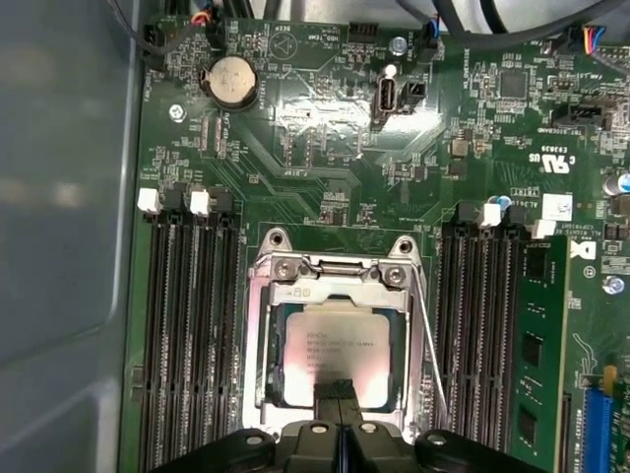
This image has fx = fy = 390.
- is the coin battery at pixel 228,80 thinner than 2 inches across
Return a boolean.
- true
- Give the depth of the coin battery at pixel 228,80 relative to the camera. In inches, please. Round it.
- roughly 6 inches
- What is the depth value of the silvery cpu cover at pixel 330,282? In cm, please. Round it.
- roughly 16 centimetres
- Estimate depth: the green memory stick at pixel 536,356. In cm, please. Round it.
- roughly 15 centimetres
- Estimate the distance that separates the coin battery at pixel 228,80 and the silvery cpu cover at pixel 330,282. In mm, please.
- roughly 95 millimetres
